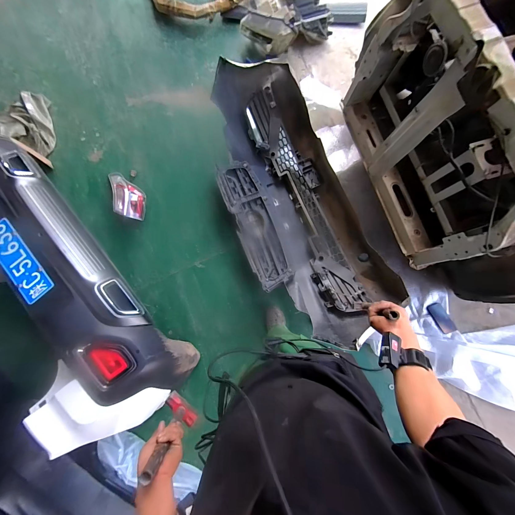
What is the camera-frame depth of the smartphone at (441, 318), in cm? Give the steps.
Edges: (431, 303), (451, 333)
Physical span across the view: about 20.7 cm
Span in pixels = sqrt((451 - 431)^2 + (333 - 303)^2) = 36 px
Focal length: about 230 px
Depth = focal length * physical span / span in pixels = 230 * 20.7 / 36 = 132.2 cm
